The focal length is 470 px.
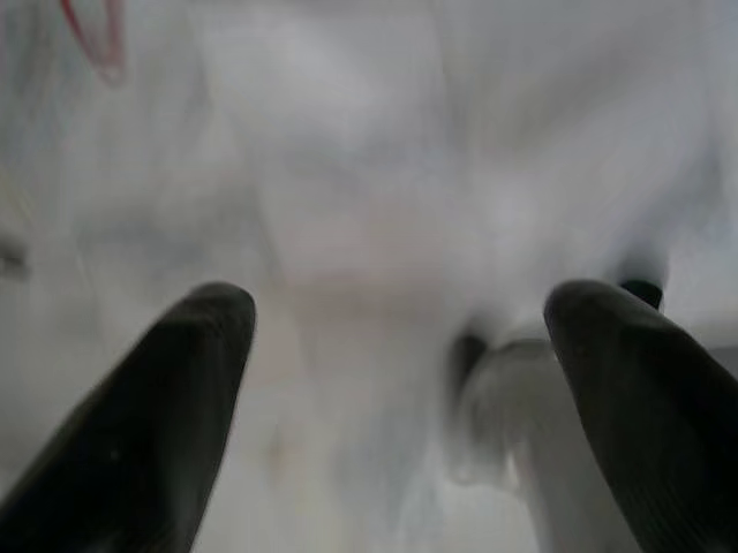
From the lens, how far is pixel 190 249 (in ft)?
1.988

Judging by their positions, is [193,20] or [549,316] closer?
[549,316]

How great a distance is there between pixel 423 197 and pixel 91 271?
485mm

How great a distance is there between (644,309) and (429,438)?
591 mm

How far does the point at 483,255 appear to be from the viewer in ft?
1.966

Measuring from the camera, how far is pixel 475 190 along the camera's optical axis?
0.586m

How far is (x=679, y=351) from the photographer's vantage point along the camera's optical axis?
2.80 inches

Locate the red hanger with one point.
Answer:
(98,33)

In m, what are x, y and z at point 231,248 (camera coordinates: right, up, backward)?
(-0.182, 0.037, -0.600)

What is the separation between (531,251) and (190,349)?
57.7 cm

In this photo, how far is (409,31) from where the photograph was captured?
552 millimetres

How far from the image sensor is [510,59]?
1.842 ft

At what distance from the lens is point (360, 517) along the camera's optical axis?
0.659m

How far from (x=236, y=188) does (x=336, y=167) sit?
0.416 feet

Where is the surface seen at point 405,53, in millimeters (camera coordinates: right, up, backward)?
(37, 266, -556)

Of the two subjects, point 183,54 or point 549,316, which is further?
point 183,54

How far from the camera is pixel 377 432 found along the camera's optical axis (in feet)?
2.079
